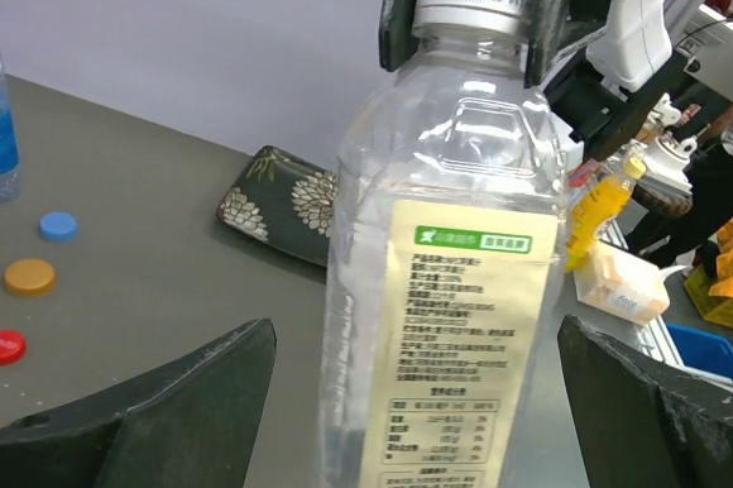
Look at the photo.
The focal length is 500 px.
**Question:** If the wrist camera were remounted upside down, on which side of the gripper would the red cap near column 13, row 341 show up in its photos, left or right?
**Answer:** right

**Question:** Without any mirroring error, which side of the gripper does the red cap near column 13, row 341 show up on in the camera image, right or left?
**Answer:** left

